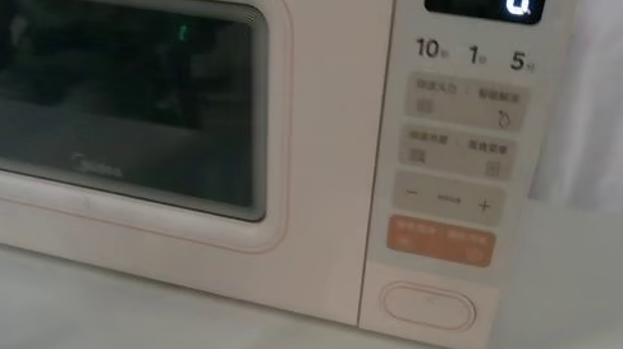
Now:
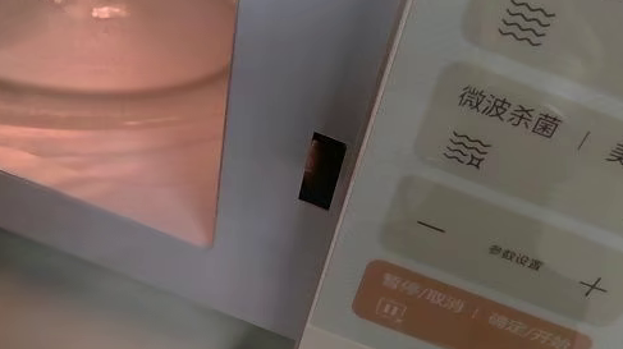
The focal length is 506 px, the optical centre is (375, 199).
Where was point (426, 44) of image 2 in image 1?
[394, 118]
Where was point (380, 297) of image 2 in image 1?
[398, 235]
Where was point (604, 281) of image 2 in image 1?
[487, 201]
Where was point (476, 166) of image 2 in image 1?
[423, 161]
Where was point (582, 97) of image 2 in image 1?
[451, 126]
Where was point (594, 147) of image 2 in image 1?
[462, 144]
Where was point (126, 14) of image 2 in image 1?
hidden
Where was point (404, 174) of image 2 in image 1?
[396, 170]
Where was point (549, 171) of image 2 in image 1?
[449, 157]
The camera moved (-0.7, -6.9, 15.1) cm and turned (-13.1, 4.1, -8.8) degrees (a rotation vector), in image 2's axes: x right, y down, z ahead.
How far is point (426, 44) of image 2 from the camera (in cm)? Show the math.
Match in image 1: (394, 118)
Lens distortion: small
Corrected for the turn = (394, 118) rotated by (13.1, -4.1, 8.8) degrees = (380, -5)
Parallax in y = -5 - 44 = -49 px
Pixels from centre = -5 - 199 = -204 px
Depth = (focal length * move down - pixels from centre * move ahead) / parallax = (506 * (-6.9) - (-204) * 15.1) / (-49) = (-3491.4 - (-3080.4)) / (-49) = -411 / (-49) = 8.4 cm
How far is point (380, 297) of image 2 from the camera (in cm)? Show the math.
Match in image 1: (398, 235)
Lens distortion: small
Corrected for the turn = (398, 235) rotated by (13.1, -4.1, 8.8) degrees = (365, 119)
Parallax in y = 119 - 297 = -178 px
Pixels from centre = 119 - 199 = -80 px
Depth = (focal length * move down - pixels from centre * move ahead) / parallax = (506 * (-6.9) - (-80) * 15.1) / (-178) = (-3491.4 - (-1208)) / (-178) = -2283.4 / (-178) = 12.8 cm
